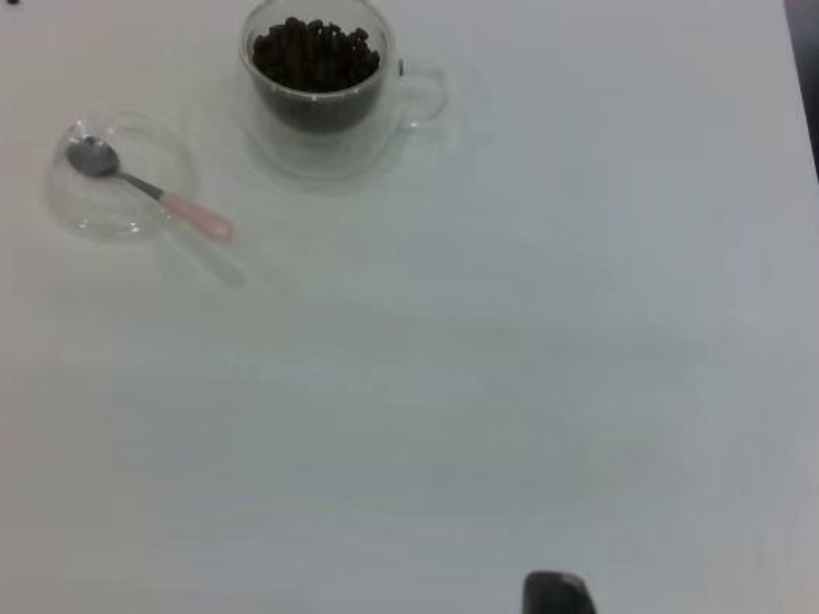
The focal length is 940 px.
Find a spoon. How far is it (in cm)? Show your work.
Position in the image: (90, 155)
Edges: (71, 145), (231, 226)
Size in pixels = √((231 - 71)² + (226 - 145)²) = 179 px
Actual size ≈ 10.9 cm
Distance = focal length × actual size / size in pixels = 940 × 10.9 / 179 = 57.2 cm
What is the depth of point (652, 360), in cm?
53.2
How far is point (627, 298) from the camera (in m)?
0.551
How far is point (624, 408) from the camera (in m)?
0.516
